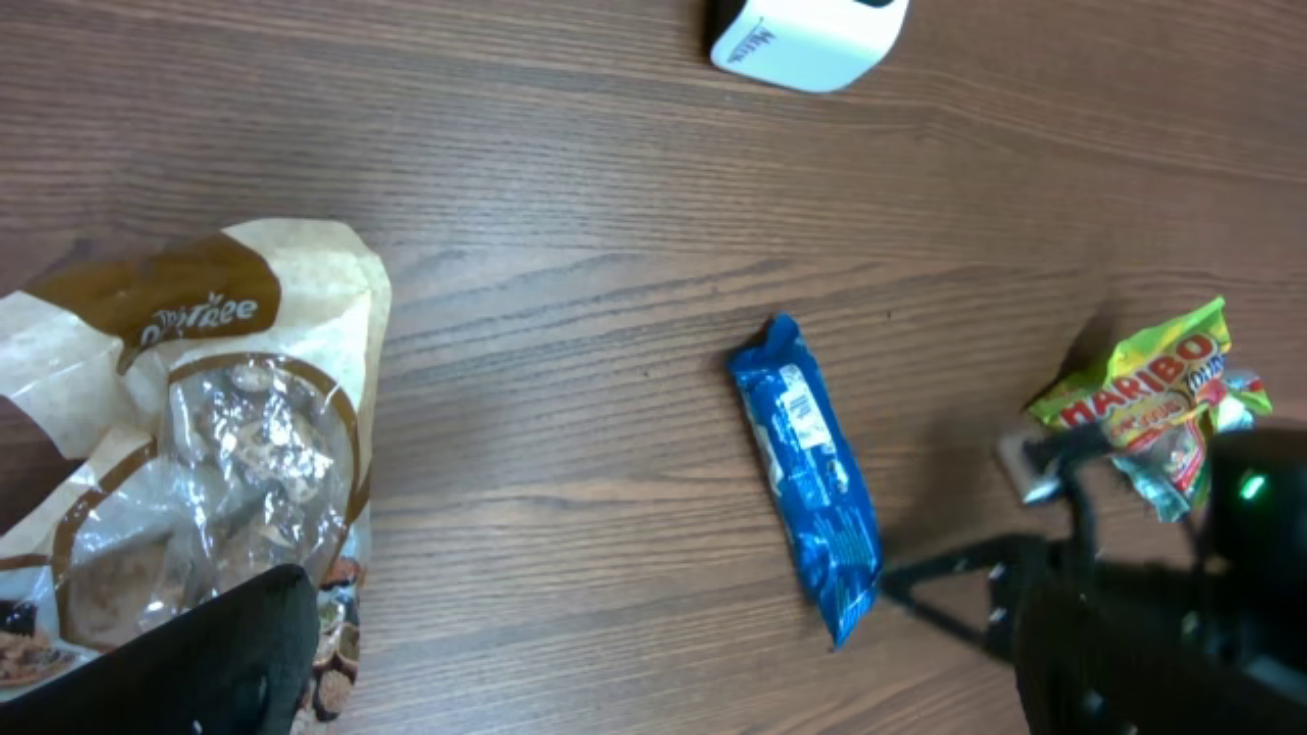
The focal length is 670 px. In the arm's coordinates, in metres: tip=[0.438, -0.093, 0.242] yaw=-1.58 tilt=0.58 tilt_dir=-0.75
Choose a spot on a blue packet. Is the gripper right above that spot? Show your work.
Blue packet: pixel (819, 488)
Going straight down, the gripper lands at: (446, 418)
Error right in the picture ≈ 0.197 m
Error up in the picture ≈ -0.043 m
Picture right, in the arm's axes = (cos(yaw), sin(yaw)) = (cos(-1.58), sin(-1.58)) = (-0.009, -1.000)
Picture up, in the arm's axes = (-sin(yaw), cos(yaw)) = (1.000, -0.009)
Move = error right × picture right + error up × picture up = 0.197 × (-0.009, -1.000) + (-0.043) × (1.000, -0.009) = (-0.045, -0.197) m
New position = tip + move = (0.438, -0.093) + (-0.045, -0.197) = (0.393, -0.290) m
Distance to move = √((-0.045)² + (-0.197)²) = 0.202 m
Lined up (within 0.02 m)? 0.202 ≥ 0.02, so no
